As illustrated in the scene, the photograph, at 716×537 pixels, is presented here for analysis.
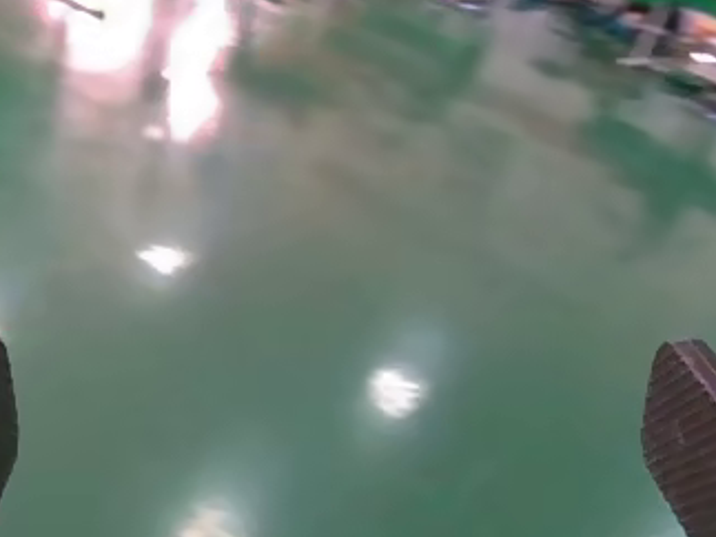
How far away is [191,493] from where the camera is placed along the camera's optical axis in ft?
6.002

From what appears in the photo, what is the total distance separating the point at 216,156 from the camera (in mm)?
3124

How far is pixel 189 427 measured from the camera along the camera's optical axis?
6.537 feet

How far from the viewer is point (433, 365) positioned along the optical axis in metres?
2.506

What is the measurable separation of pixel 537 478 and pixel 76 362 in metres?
1.076

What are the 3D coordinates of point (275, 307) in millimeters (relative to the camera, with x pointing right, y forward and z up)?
(-216, 2482, -102)

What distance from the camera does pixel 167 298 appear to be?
2370 millimetres

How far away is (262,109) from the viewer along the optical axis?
11.764ft

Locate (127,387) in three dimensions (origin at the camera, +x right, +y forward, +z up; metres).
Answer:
(-0.498, 2.038, -0.256)

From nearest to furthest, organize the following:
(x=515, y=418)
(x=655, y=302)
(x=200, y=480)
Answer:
(x=200, y=480) → (x=515, y=418) → (x=655, y=302)

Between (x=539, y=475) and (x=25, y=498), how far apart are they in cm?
116.6

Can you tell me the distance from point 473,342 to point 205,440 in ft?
3.109

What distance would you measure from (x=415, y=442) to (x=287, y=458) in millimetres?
335

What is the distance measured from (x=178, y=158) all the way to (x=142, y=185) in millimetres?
251

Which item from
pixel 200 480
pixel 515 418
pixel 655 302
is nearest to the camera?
pixel 200 480

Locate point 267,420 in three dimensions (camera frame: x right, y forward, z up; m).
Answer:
(-0.202, 2.097, -0.333)

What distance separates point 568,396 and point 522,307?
16.04 inches

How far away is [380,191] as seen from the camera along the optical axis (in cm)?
328.6

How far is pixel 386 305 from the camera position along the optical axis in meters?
2.680

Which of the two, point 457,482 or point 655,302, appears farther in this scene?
point 655,302

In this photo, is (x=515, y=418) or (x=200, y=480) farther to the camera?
(x=515, y=418)

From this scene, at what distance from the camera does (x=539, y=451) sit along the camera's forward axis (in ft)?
7.699
